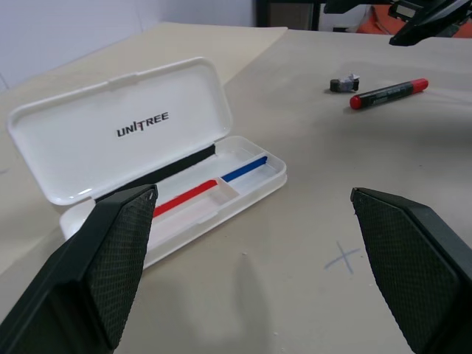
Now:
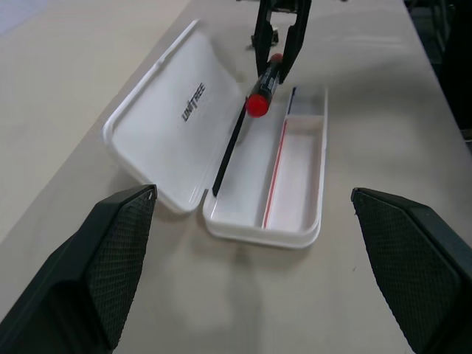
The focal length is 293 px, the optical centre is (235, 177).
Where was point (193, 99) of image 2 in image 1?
moved
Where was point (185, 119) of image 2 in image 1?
moved
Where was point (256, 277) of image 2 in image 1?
[302, 329]
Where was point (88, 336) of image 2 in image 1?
on the gripper
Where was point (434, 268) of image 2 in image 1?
on the gripper
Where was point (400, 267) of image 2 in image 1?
on the gripper
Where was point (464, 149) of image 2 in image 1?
out of view
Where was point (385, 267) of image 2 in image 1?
on the gripper
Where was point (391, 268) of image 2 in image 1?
on the gripper
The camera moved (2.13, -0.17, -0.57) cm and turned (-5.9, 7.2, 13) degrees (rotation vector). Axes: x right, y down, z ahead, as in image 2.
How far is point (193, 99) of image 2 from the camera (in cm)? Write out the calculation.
Same point in image 1: it moved, so can't triangulate
Estimated depth ≈ 25.3 cm
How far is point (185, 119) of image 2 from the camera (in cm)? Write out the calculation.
Same point in image 1: it moved, so can't triangulate
Estimated depth ≈ 24.2 cm
